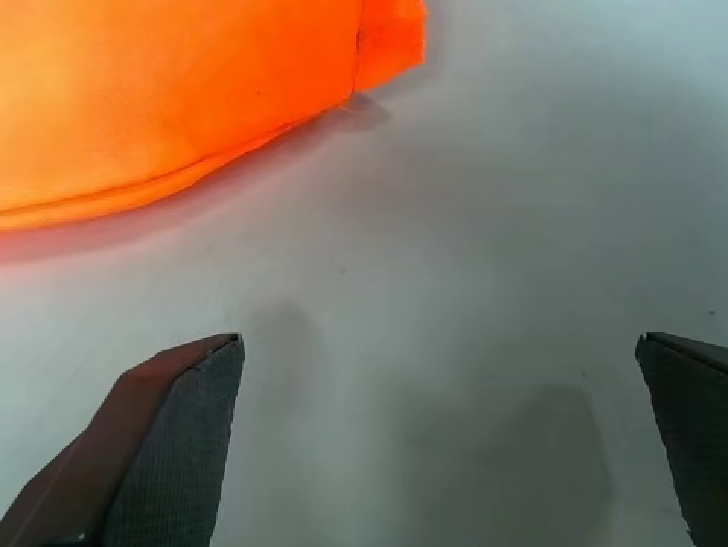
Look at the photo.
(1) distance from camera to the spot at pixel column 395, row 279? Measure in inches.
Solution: 4.8 inches or so.
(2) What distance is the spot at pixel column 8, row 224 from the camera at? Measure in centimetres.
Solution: Maybe 12.0 centimetres.
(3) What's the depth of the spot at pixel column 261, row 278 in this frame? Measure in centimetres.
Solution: The spot at pixel column 261, row 278 sits about 12.2 centimetres away.
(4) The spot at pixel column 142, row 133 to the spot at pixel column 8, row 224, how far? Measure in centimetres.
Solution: Around 3.2 centimetres.
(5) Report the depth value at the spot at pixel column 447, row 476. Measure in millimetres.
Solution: It's about 102 millimetres away.
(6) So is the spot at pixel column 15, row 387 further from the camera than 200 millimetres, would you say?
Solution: no
